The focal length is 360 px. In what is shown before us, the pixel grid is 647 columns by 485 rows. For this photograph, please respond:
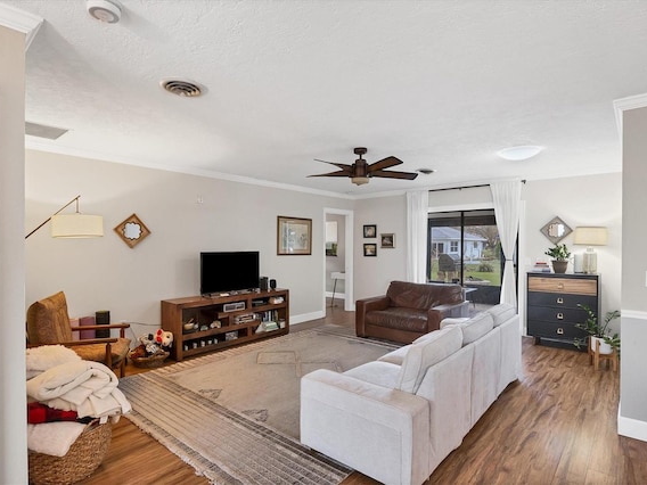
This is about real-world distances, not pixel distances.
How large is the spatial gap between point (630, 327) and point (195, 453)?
3350 mm

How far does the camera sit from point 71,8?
1.69 metres

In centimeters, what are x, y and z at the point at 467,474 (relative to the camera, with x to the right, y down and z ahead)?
(91, 146, 224)

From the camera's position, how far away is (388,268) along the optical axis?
24.3 feet

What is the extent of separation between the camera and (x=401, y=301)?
227 inches

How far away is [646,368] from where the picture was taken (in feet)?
8.71

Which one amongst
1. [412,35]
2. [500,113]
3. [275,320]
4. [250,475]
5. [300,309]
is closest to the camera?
[412,35]

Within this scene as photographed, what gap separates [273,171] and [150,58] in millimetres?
3265

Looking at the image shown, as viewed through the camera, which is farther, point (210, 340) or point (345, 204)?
point (345, 204)

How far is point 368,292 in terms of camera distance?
7744 mm

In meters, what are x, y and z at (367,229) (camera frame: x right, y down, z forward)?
(0.96, -0.28, 7.77)

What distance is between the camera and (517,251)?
581cm

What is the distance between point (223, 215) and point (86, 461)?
3873 millimetres

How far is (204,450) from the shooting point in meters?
2.53

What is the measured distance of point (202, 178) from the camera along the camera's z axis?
5.41 meters

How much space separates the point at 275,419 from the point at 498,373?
202cm

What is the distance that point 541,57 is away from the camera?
2069 millimetres

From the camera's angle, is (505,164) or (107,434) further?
(505,164)

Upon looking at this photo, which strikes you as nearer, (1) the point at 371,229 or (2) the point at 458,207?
(2) the point at 458,207

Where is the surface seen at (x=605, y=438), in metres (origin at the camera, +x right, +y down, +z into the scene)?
(2.12, 1.48, 2.66)

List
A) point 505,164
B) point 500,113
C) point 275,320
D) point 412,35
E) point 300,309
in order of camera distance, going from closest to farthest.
point 412,35 < point 500,113 < point 505,164 < point 275,320 < point 300,309

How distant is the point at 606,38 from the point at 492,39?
60 centimetres

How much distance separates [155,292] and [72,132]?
220cm
